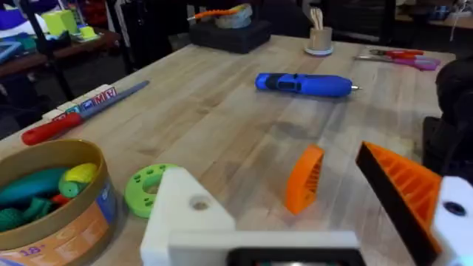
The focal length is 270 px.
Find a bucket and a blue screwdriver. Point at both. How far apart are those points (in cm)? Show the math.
Bucket: at (88, 221), depth ≈ 27.9 cm
Blue screwdriver: at (303, 84), depth ≈ 57.4 cm
Offset across the image ≈ 35.8 cm
Depth offset = 57.4 - 27.9 = 29.5 cm
Straight-line distance = sqrt(offset across the image^2 + depth offset^2) = sqrt(35.8^2 + 29.5^2) = 46.4 cm
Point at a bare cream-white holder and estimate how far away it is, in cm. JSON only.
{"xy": [184, 214], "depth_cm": 15.4}
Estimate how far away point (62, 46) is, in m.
1.312
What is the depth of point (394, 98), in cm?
56.7
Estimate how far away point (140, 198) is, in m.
0.359
